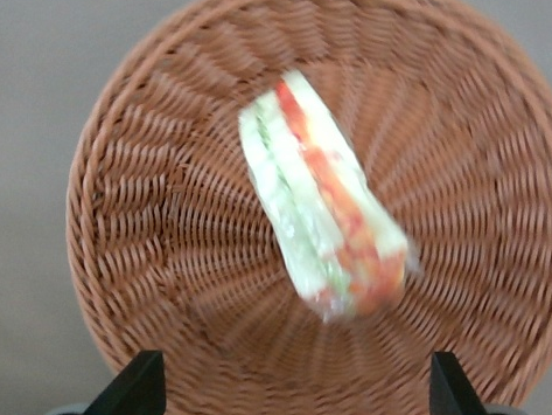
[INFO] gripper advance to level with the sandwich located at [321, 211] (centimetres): 2.7
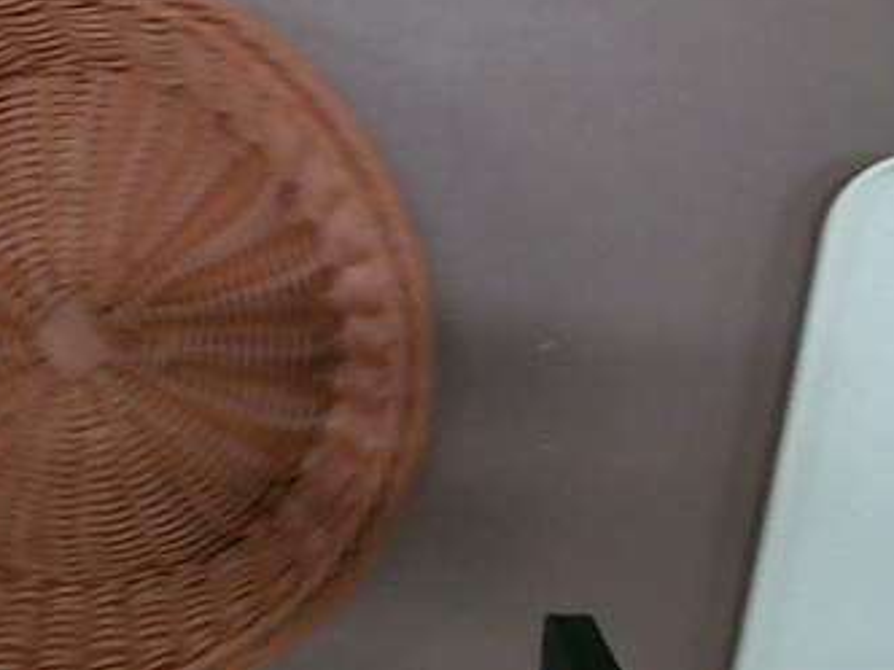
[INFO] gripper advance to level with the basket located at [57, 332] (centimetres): 27.5
